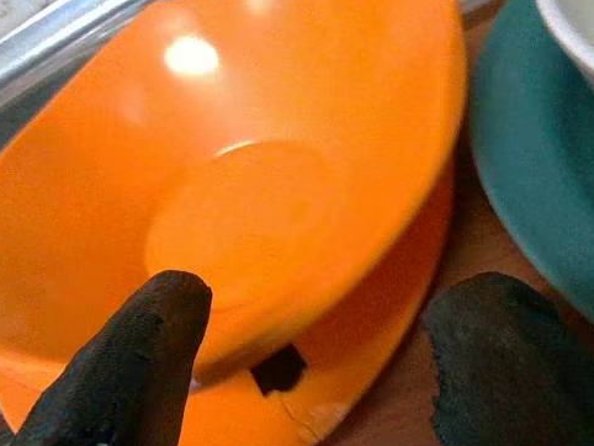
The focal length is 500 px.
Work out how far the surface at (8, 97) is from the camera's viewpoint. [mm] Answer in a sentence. Measured from the camera, the surface at (8, 97) is 481 millimeters away.
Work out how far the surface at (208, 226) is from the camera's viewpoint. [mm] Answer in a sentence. Measured from the camera, the surface at (208, 226) is 229 millimeters away.
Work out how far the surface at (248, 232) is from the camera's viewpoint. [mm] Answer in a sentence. Measured from the camera, the surface at (248, 232) is 218 millimeters away.
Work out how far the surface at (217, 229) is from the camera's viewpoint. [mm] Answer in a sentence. Measured from the camera, the surface at (217, 229) is 225 millimeters away.
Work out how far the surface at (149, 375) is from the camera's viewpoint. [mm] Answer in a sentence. Measured from the camera, the surface at (149, 375) is 69 millimeters away.
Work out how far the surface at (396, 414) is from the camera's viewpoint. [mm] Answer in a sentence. Measured from the camera, the surface at (396, 414) is 152 millimeters away.
